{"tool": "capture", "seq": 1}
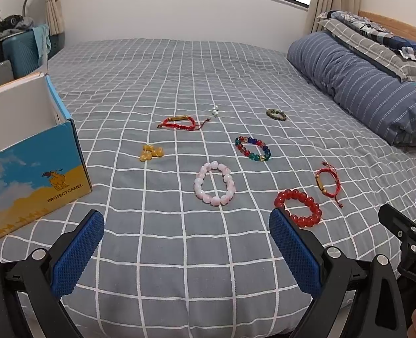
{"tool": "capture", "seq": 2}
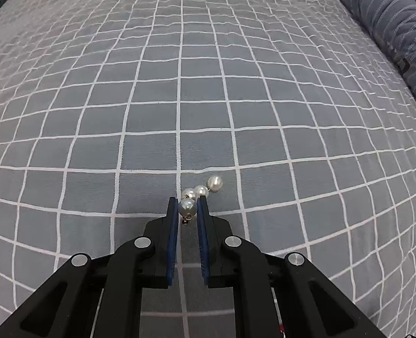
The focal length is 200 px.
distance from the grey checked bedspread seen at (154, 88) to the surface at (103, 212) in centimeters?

13.6 cm

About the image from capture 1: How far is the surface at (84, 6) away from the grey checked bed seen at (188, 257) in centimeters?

148.1 cm

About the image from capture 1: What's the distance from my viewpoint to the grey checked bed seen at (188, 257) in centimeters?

20.3 cm

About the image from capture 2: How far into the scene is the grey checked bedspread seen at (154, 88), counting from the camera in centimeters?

19.7 cm

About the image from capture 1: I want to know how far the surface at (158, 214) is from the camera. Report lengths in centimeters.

24.1 cm

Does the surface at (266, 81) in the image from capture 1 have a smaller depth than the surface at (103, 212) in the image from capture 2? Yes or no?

no

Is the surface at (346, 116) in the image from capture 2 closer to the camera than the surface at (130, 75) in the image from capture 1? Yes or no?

yes

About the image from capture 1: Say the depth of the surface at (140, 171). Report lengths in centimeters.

29.2 cm

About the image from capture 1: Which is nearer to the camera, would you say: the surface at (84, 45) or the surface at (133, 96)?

the surface at (133, 96)

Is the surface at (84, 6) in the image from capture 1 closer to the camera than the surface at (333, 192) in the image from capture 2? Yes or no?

no

